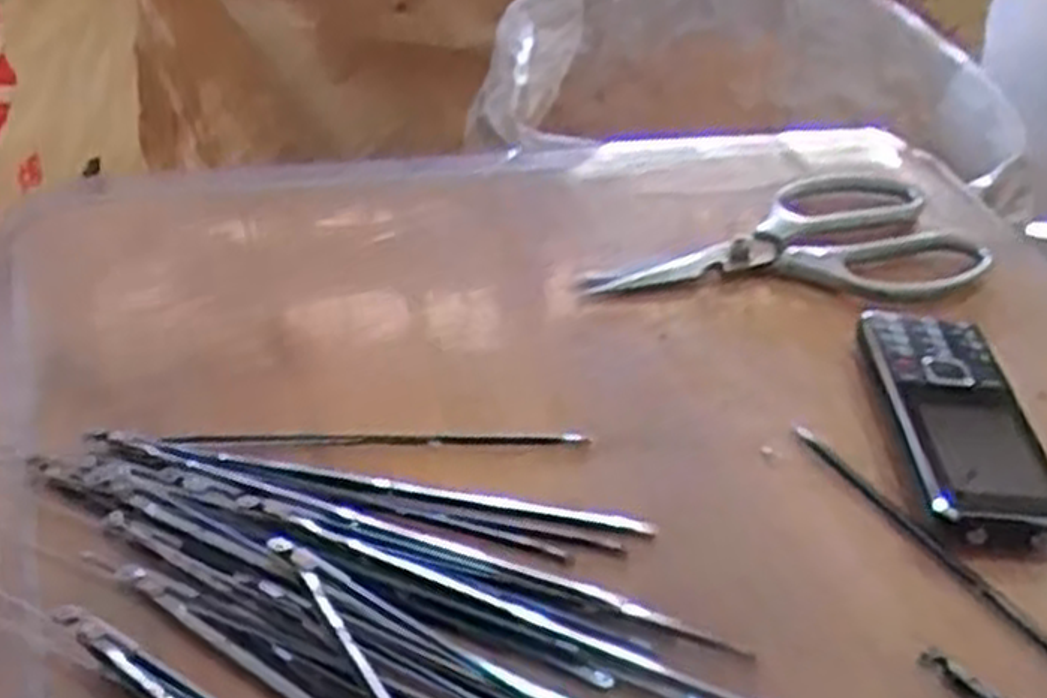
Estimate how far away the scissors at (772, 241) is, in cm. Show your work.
Edges: (589, 274), (978, 279)
Actual span across the view ≈ 17.8 cm
Span in the image = √((978 - 589)² + (279 - 274)²) = 389 px
Focal length ≈ 1170 px
Distance from the camera = focal length · actual span / span in the image = 1170 · 17.8 / 389 = 53.5 cm
